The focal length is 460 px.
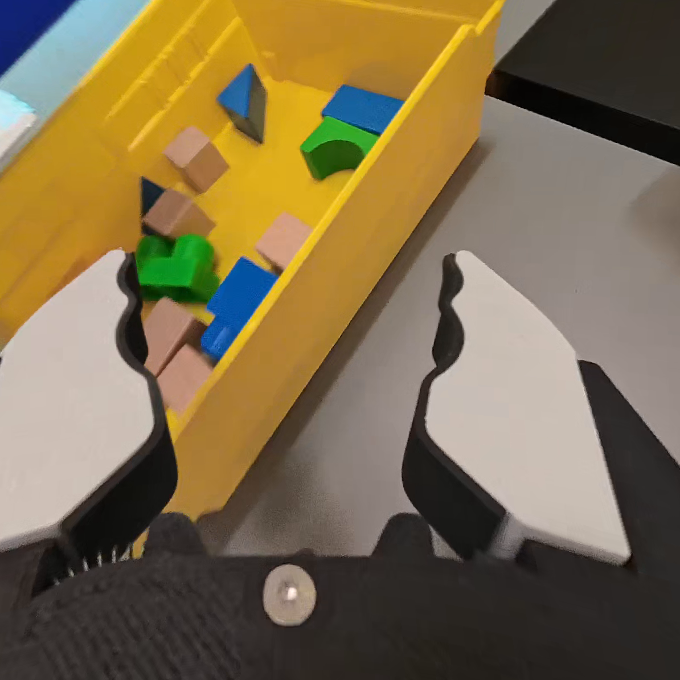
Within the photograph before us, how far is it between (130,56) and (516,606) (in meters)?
0.330

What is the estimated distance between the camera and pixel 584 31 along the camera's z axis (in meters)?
0.283

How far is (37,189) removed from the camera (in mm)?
255

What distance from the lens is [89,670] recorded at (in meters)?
0.047

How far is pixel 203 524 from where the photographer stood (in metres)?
0.257

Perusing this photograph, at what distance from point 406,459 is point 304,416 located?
0.592 feet

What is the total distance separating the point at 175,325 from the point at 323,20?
210 mm

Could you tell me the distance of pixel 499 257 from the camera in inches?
10.14

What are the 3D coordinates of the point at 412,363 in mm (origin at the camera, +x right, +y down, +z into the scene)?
(36, 9, 254)

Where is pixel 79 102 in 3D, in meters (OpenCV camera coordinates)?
(-0.163, -0.148, 0.250)

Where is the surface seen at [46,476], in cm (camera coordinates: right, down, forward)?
(-4.3, 1.9, 6.5)

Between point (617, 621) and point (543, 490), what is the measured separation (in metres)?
0.016

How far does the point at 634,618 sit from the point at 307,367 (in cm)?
18.7

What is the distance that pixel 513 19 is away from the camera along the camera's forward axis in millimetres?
301

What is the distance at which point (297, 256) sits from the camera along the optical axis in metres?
0.171

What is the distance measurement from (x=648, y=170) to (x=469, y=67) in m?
0.117

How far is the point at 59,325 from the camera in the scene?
8.9cm

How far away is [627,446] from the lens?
79 millimetres
